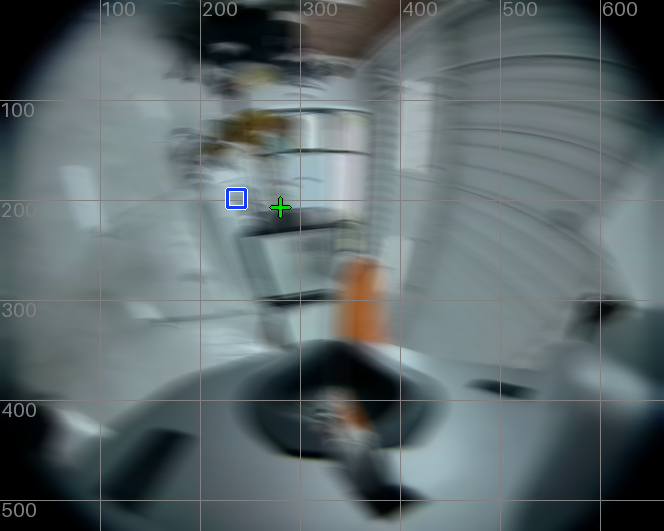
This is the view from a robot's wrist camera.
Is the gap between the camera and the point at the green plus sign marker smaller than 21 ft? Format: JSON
{"answer": true}
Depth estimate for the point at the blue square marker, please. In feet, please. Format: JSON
{"answer_ft": 2.0}
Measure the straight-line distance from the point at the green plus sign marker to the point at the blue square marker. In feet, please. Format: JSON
{"answer_ft": 10.0}
